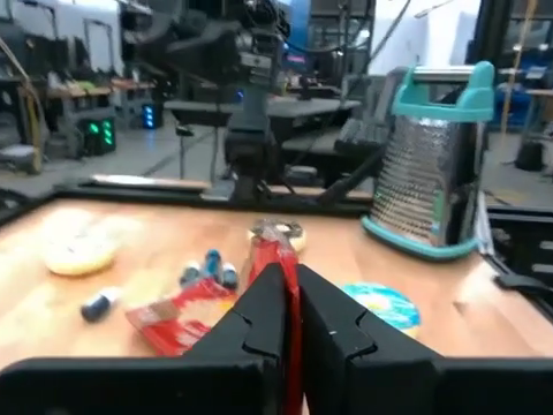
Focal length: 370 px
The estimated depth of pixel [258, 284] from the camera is 8.9 cm.
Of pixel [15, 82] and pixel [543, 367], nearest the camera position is pixel [543, 367].
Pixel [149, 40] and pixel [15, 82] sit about 422.8 cm from each other.
